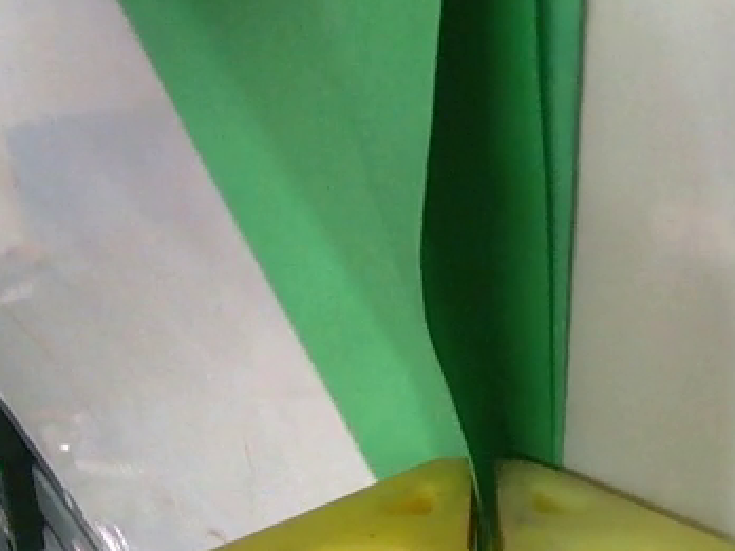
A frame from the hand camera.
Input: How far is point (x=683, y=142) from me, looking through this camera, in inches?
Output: 2.5 in
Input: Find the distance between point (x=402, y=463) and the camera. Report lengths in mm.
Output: 112 mm
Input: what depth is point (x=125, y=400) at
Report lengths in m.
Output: 0.207 m
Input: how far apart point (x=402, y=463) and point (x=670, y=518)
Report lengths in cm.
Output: 4.3 cm
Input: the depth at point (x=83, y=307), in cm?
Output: 21.1 cm
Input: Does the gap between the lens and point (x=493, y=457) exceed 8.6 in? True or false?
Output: False
